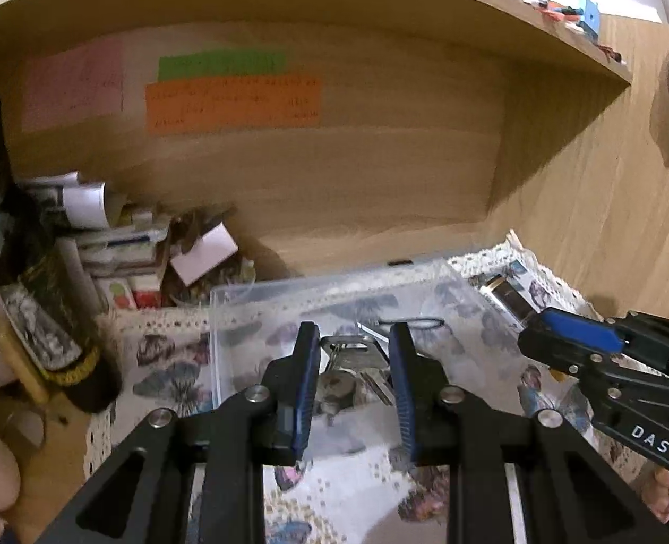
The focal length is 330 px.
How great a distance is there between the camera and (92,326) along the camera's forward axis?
24.5cm

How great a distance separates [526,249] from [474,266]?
90 mm

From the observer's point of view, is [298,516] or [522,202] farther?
[522,202]

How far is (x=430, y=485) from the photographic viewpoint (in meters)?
0.214

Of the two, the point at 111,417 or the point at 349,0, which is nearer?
the point at 349,0

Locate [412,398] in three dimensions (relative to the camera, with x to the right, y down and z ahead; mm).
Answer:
(20, 34, 80)

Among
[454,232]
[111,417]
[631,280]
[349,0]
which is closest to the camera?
[349,0]

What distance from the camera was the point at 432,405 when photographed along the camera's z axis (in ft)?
0.255

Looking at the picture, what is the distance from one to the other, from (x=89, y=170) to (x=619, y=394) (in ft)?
1.584

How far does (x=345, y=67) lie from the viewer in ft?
1.097

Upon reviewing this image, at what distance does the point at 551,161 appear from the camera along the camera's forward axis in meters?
0.379

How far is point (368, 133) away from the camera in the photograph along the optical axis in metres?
0.393

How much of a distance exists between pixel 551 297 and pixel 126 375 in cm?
56.1

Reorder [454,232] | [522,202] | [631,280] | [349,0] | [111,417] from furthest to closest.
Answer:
[454,232] → [522,202] → [631,280] → [111,417] → [349,0]

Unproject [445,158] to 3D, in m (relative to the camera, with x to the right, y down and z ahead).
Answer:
(0.168, -0.171, 0.453)

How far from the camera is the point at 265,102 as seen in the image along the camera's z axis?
331mm

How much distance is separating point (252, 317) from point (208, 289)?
5.8 cm

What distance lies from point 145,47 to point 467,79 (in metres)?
0.428

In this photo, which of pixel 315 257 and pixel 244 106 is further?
pixel 315 257

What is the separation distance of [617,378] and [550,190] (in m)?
0.390

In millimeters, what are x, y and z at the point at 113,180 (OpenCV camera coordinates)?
(-263, -101, 309)

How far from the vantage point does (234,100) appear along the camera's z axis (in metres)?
0.317

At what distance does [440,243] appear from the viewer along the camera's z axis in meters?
0.542
